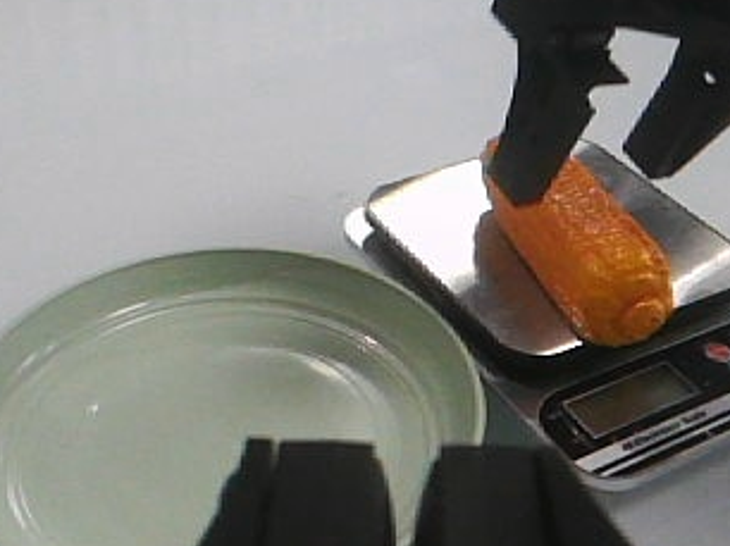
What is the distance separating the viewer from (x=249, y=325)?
1.683 ft

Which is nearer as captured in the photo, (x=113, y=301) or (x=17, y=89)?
(x=113, y=301)

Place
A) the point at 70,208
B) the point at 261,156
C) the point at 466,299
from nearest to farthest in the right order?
the point at 466,299 < the point at 70,208 < the point at 261,156

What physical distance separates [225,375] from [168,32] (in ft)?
1.174

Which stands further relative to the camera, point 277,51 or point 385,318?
point 277,51

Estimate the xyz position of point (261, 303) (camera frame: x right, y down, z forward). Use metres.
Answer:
(-0.046, 0.014, 0.522)

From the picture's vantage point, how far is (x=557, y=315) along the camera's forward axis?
47.9cm

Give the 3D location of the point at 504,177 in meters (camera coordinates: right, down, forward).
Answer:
(0.051, -0.035, 0.426)

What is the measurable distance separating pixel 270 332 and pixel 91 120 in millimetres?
233

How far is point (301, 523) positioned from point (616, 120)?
0.624 m

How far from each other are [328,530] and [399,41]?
0.698 m

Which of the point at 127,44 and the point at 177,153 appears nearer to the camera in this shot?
the point at 177,153

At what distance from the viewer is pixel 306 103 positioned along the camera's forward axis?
0.699 m

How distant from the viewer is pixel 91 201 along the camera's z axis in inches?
24.00

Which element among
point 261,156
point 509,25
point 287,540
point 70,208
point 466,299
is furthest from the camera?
point 261,156

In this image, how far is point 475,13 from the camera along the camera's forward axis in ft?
2.665

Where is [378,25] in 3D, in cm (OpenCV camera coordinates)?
(0.9, -16.8, 79.1)

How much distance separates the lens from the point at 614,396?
0.460m

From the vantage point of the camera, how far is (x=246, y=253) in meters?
0.523

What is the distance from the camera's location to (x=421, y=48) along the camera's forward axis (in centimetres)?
76.5

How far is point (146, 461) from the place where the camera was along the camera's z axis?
44.8 cm

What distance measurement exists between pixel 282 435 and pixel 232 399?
2.9 cm

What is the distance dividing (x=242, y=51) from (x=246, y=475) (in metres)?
0.673
